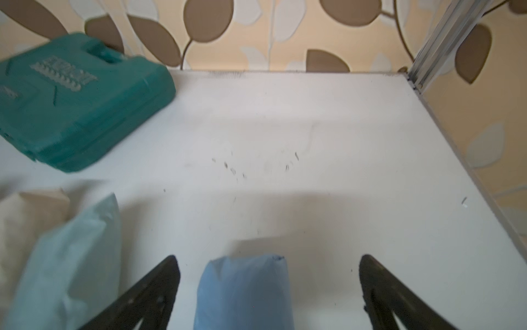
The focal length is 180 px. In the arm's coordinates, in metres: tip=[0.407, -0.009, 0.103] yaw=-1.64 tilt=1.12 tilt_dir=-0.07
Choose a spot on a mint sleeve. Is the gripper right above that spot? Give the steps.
Mint sleeve: at (68, 265)
Going straight down, the gripper lands at: (267, 288)
Error right in the picture ~ -0.138 m
Error up in the picture ~ 0.005 m
Picture right, in the arm's axes = (cos(yaw), sin(yaw)) = (cos(-1.64), sin(-1.64)) = (-0.069, -0.998)
Picture up, in the arm's axes = (-sin(yaw), cos(yaw)) = (0.998, -0.069)
Move = error right * picture right + error up * picture up = -0.138 * (-0.069, -0.998) + 0.005 * (0.998, -0.069) = (0.015, 0.137) m
Goal = tip + move = (0.407, -0.009) + (0.015, 0.137) = (0.422, 0.128) m
Length of the move = sqrt(0.015**2 + 0.137**2) = 0.138 m
Lined up (within 0.02 m)? 0.138 >= 0.02, so no
